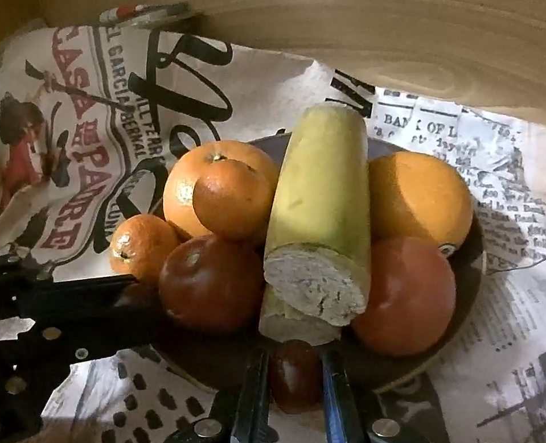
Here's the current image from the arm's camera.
Give me the depth of pixel (65, 111). Use millimeters. A rough figure will do. Spell it out.
Answer: two hundred eighty-four millimetres
I need to know which of pixel (454, 73) and pixel (439, 348) is farther from the camera.
Answer: pixel (454, 73)
Can you tell me which is farther away, pixel (277, 178) or pixel (363, 176)?
Answer: pixel (277, 178)
Would you say pixel (79, 286) lies more than 100 millimetres from where the camera is?
Answer: yes
Depth to pixel (443, 369), please. Use millimeters. A rough figure will do. Spell it out.
Answer: one hundred thirty-two millimetres
